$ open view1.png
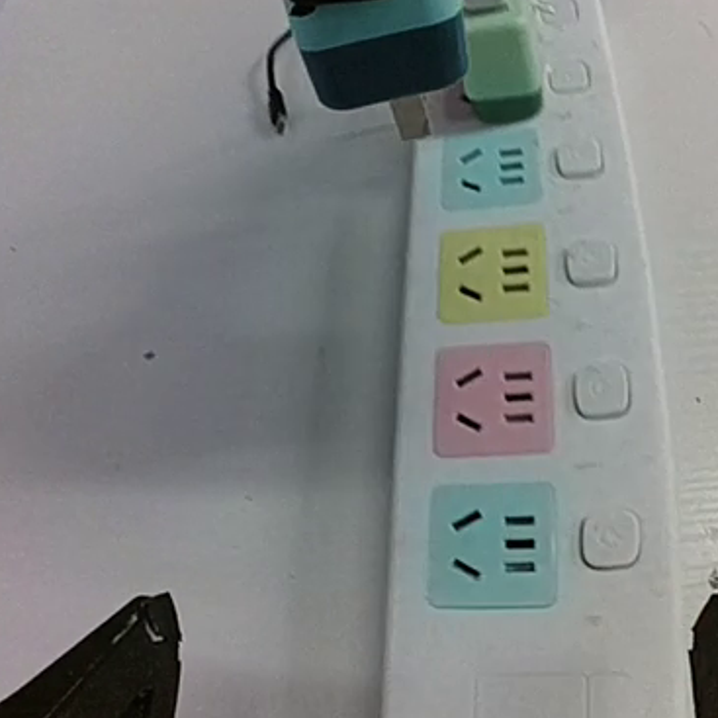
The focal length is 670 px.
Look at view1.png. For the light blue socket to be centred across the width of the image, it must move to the left.
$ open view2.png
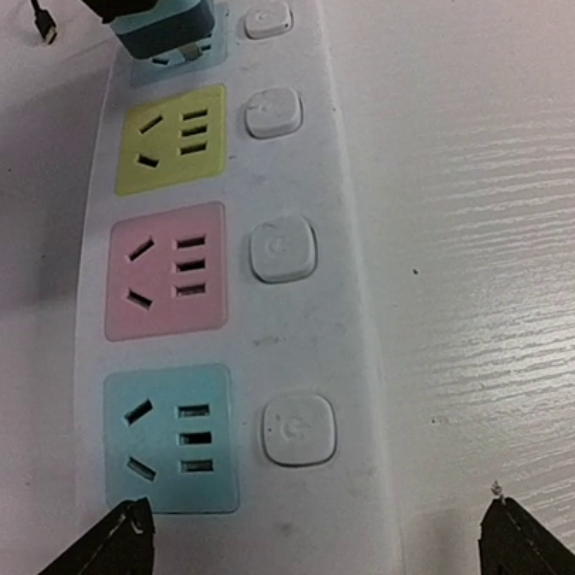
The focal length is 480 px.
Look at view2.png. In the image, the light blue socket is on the left.
